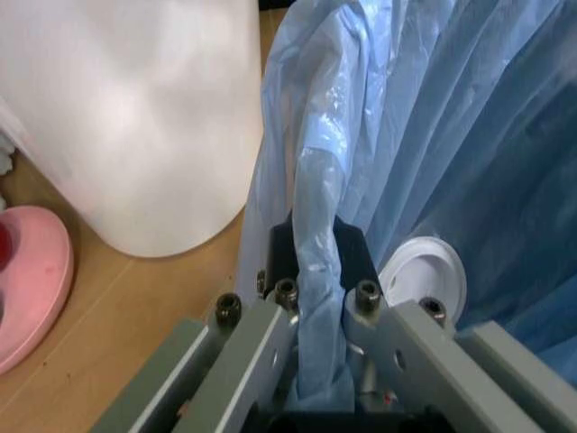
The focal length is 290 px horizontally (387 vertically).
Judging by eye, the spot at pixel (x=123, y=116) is 29.7 centimetres from the camera.
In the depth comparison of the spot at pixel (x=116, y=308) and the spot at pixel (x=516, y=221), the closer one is the spot at pixel (x=516, y=221).
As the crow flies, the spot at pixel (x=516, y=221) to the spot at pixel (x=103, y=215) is 46.5 centimetres.
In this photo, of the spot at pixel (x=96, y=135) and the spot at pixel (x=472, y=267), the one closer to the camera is the spot at pixel (x=472, y=267).
